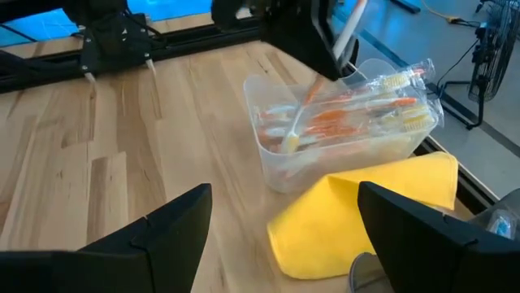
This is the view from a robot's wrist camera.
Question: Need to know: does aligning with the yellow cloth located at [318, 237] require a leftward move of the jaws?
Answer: Nope

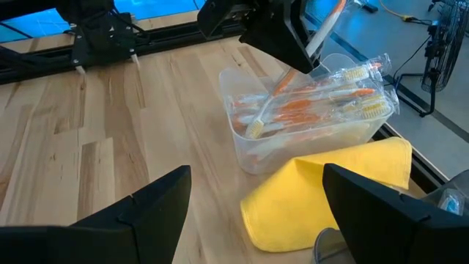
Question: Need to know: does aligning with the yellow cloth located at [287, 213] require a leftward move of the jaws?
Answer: Nope

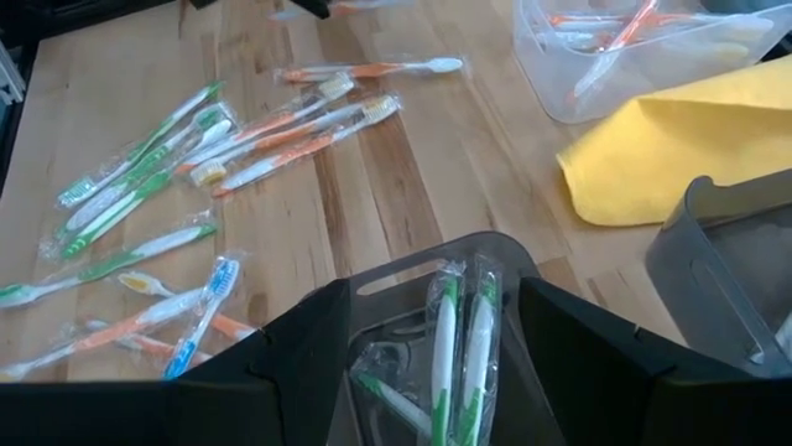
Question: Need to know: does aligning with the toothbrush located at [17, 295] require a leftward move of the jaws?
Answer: Yep

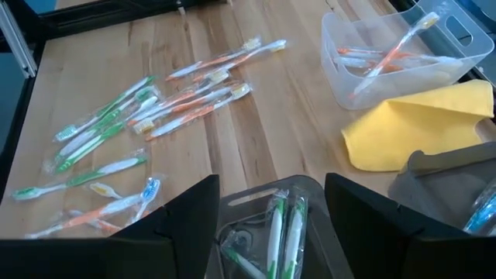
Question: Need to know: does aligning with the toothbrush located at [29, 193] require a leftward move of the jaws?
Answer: Yep

